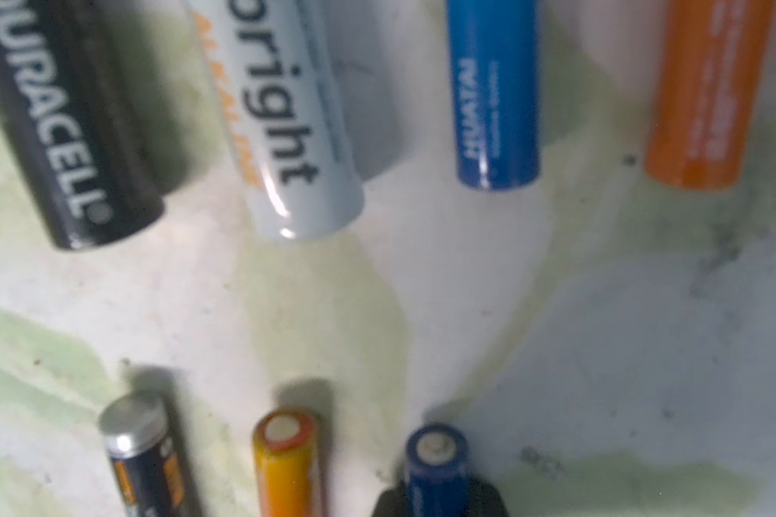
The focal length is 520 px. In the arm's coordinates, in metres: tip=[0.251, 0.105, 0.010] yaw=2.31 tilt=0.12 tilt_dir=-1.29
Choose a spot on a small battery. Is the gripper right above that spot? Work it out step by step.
Small battery: at (135, 420)
Going straight down, the gripper lands at: (425, 503)
Gap right in the image ≈ -0.048 m
Gap up in the image ≈ 0.019 m
Image right, in the arm's axes = (cos(yaw), sin(yaw)) = (cos(2.31), sin(2.31)) = (-0.674, 0.739)
Image up, in the arm's axes = (-sin(yaw), cos(yaw)) = (-0.739, -0.674)
Move = gap right × image right + gap up × image up = -0.048 × (-0.674, 0.739) + 0.019 × (-0.739, -0.674) = (0.018, -0.048) m
New position = tip + move = (0.251, 0.105) + (0.018, -0.048) = (0.269, 0.057) m
Length of the move = √(0.018² + (-0.048)²) = 0.051 m
Lined up (within 0.02 m)? 0.051 ≥ 0.02, so no
